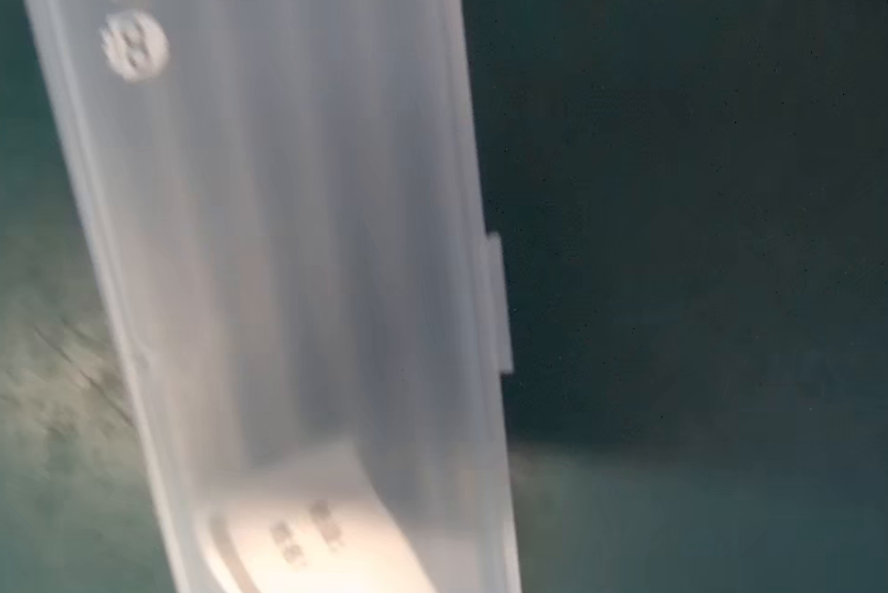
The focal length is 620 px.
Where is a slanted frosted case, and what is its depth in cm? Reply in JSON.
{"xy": [313, 303], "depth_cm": 13.3}
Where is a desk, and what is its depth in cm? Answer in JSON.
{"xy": [812, 207], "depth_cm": 13.1}
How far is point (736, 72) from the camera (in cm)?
12.5
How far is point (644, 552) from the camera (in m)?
0.15
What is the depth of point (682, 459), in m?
0.14
